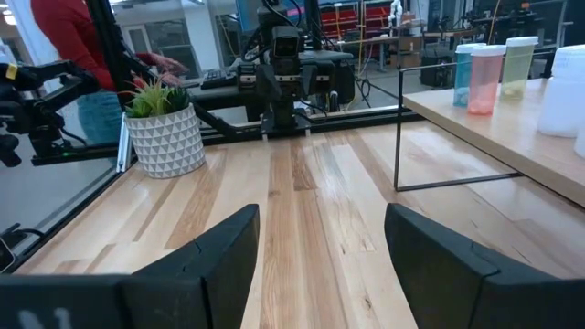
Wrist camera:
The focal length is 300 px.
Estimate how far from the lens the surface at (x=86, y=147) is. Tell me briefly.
The surface at (x=86, y=147) sits about 31.4 in away.
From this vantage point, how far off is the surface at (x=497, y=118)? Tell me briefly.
10.6 in.
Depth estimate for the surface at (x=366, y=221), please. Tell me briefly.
Roughly 15.4 in from the viewpoint.
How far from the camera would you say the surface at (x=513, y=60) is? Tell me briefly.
The surface at (x=513, y=60) sits about 12.4 in away.
